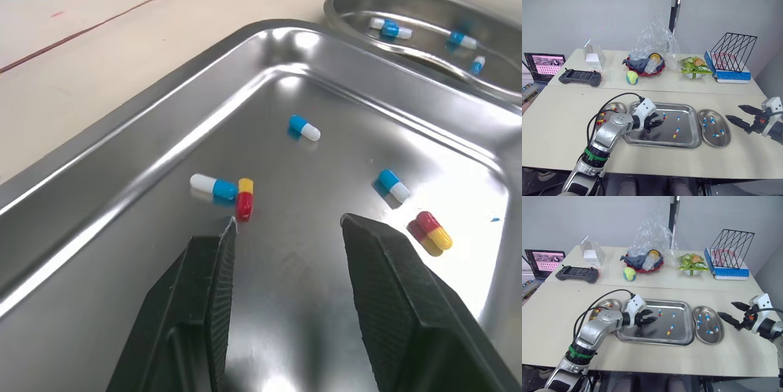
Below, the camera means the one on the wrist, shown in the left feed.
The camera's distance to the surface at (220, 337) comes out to 0.07 m.
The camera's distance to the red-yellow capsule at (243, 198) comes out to 0.15 m.
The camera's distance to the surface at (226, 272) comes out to 0.08 m.
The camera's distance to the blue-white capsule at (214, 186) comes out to 0.15 m.
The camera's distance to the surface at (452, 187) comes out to 0.17 m.
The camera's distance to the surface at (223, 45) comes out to 0.19 m.
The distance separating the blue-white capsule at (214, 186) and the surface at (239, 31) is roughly 0.11 m.
